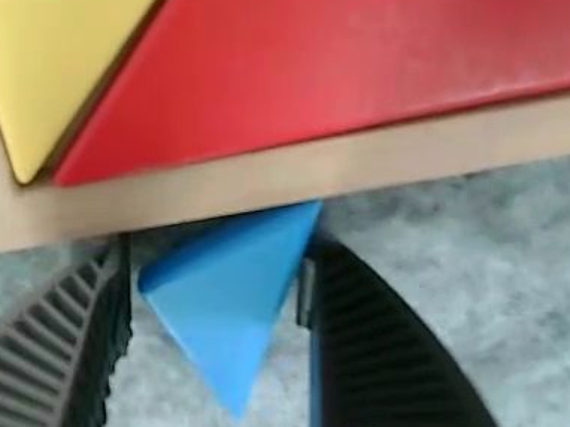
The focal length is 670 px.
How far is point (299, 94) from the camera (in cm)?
10.2
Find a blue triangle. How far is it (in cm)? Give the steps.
Pixel: (215, 290)
Edges: (156, 263), (280, 310)
Size in pixels = √((280 - 156)² + (310 - 263)²) = 133 px
Actual size ≈ 2.4 cm
Depth = focal length · actual size / size in pixels = 670 · 2.4 / 133 = 12.1 cm
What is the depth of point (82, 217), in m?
0.111
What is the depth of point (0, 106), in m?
0.102
